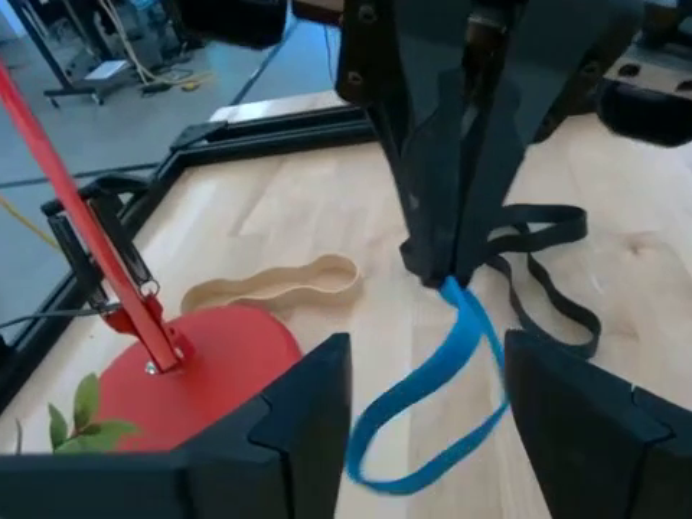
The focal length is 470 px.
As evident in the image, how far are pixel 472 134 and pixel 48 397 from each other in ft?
1.21

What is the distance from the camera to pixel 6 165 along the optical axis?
3354 mm

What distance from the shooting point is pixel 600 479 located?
65 mm

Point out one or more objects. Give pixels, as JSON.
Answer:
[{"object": "tan band", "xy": [270, 283]}, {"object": "blue rubber band", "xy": [437, 382]}]

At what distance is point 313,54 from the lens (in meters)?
3.74

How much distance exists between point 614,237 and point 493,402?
17.1 centimetres

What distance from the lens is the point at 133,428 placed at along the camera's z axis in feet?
0.71

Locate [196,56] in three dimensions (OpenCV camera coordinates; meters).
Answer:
(-1.364, -1.862, 4.403)

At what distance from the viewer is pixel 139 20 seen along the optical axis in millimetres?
4392

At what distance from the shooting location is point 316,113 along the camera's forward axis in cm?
59.9

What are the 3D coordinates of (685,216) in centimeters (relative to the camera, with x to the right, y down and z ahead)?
(25.8, -3.2, 33.4)

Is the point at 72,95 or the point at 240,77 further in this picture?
the point at 72,95

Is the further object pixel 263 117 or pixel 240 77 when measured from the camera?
pixel 240 77

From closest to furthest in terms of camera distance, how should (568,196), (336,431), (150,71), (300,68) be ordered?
1. (336,431)
2. (568,196)
3. (300,68)
4. (150,71)

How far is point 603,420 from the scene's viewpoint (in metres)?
0.06

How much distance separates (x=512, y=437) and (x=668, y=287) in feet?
0.50

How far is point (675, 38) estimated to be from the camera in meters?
0.13

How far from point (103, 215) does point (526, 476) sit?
0.885 ft
